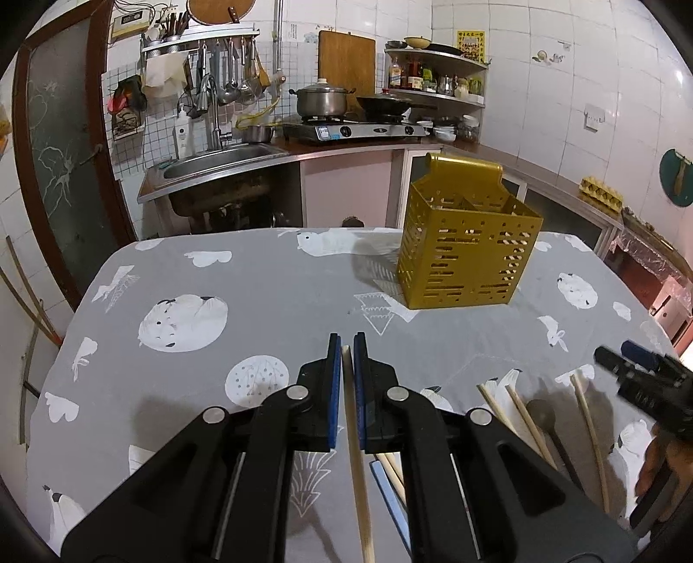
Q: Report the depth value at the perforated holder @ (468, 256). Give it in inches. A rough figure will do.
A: 11in
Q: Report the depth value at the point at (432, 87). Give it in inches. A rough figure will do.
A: 57in
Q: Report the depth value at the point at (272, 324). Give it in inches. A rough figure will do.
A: 11in
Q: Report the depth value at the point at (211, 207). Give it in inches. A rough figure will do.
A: 36in
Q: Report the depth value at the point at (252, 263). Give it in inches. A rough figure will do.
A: 14in
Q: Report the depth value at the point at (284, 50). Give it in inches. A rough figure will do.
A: 42in
